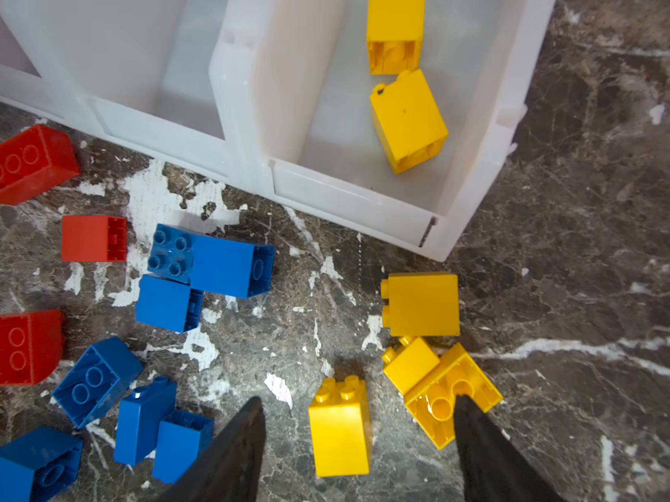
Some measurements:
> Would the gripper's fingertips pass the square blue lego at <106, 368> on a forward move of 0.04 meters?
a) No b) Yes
a
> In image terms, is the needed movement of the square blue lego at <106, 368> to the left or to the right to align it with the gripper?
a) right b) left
a
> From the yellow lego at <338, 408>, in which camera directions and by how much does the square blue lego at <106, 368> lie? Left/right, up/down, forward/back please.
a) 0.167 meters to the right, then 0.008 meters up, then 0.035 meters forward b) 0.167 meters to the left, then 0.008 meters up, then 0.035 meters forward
b
